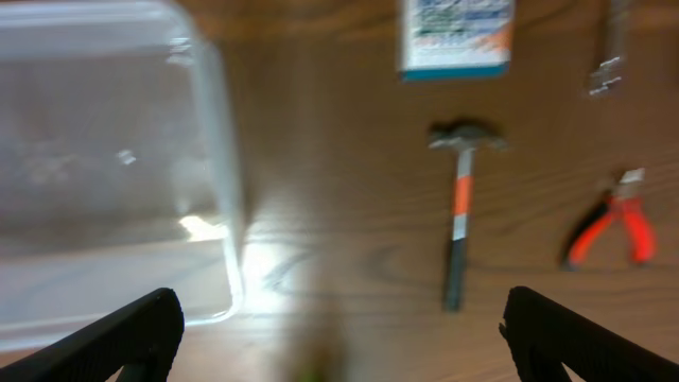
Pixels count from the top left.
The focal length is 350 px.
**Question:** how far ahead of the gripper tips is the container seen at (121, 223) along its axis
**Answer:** 182 mm forward.

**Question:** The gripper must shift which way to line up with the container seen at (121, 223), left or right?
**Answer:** I'm going with left.

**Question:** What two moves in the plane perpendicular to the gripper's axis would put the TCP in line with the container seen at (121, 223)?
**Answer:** Go 186 mm left and 77 mm down.

